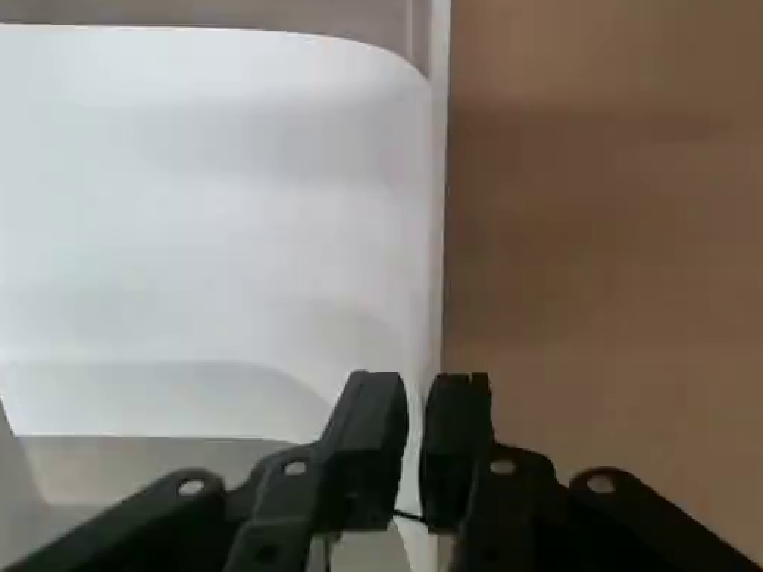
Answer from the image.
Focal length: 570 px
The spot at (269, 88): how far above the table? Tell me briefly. Relative to the table, the height of the spot at (269, 88) is 0.0 cm.
